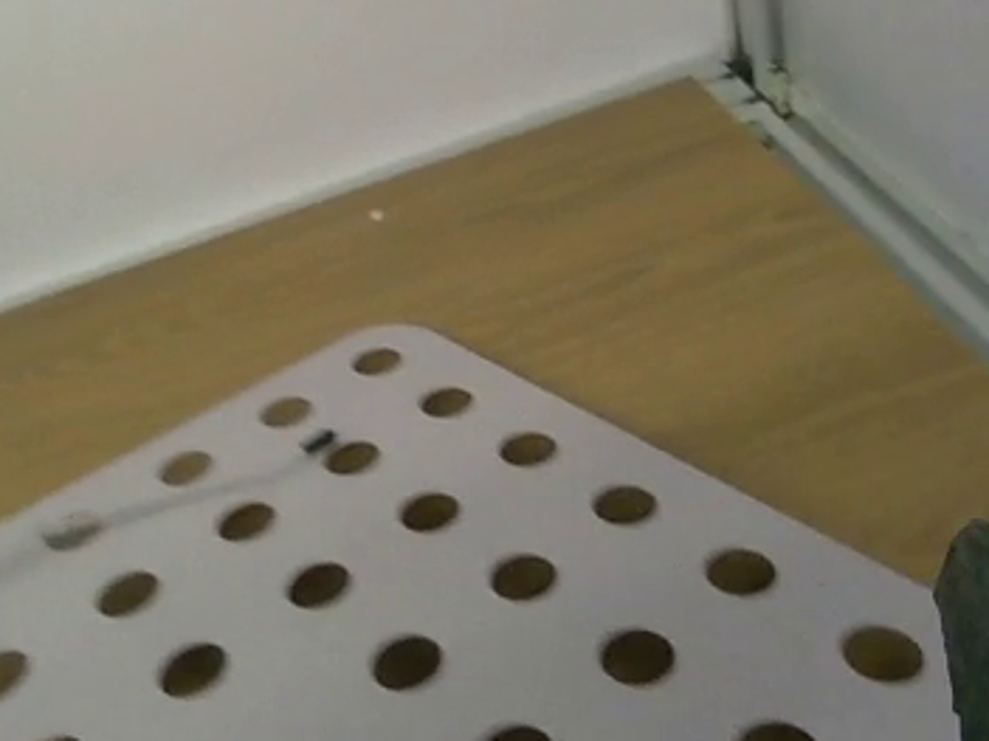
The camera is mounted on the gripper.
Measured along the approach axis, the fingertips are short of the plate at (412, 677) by 5.9 in.
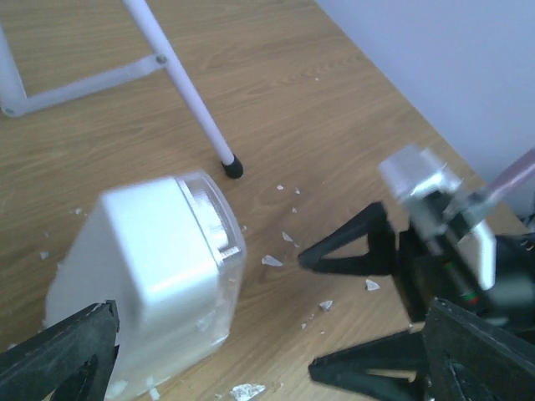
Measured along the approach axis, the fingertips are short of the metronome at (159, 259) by 0.4 in.
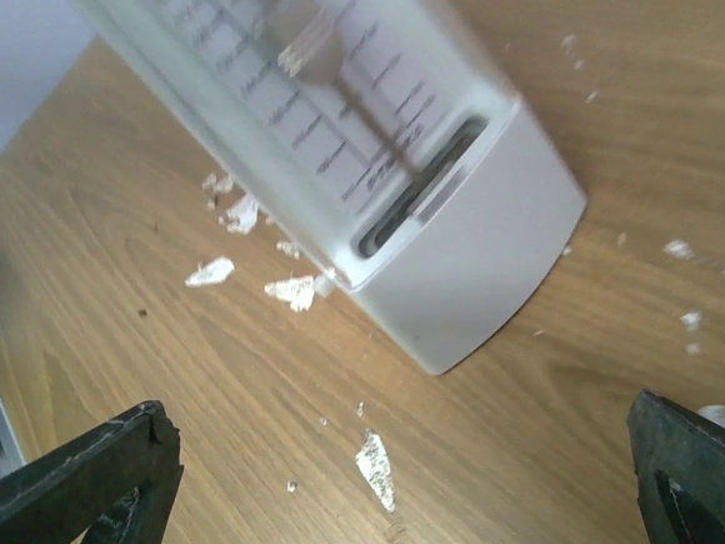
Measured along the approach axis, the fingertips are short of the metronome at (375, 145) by 2.7 in.
